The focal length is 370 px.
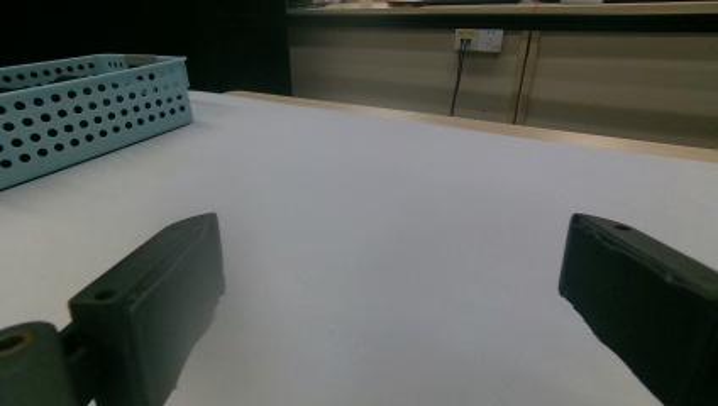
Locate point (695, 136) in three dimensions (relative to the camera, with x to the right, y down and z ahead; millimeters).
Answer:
(1128, -222, 1225)

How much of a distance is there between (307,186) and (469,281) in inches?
6.69

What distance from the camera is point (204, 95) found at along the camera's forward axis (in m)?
0.632

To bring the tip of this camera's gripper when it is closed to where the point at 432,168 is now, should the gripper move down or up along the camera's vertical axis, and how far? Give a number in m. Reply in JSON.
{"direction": "up", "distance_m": 0.039}

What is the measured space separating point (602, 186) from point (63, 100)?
1.663 ft

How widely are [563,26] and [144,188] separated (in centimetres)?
127.1

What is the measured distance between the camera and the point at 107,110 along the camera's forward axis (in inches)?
15.69

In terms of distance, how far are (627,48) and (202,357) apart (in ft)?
4.930

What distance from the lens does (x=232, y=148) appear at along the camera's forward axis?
0.419 metres

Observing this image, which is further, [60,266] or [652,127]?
[652,127]

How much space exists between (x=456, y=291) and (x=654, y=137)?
146.9 cm

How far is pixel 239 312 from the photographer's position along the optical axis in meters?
0.206

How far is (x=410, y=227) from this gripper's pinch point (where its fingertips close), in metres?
0.161

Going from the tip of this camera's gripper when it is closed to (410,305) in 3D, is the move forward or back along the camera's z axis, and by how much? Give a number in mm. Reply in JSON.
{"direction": "forward", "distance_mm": 93}

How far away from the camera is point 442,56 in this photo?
1430 mm

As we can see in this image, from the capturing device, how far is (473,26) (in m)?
1.266

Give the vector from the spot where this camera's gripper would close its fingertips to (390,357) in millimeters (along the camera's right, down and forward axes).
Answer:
(7, 68, 65)

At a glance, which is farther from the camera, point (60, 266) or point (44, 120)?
point (44, 120)

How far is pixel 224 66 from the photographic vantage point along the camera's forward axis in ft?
3.835

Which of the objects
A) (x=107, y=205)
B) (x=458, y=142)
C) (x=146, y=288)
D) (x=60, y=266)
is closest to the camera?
(x=146, y=288)

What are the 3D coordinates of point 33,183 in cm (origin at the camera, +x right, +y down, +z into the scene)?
(-31.4, -1.8, 35.3)

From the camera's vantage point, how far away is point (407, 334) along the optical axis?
189mm

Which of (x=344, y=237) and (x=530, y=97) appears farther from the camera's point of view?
(x=530, y=97)

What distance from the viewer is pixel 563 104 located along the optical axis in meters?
1.346

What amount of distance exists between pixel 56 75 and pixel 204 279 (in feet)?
2.021

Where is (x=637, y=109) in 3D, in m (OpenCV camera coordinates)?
(0.958, -0.321, 1.253)

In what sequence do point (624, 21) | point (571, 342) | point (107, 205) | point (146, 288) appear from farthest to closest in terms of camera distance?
point (624, 21), point (107, 205), point (571, 342), point (146, 288)
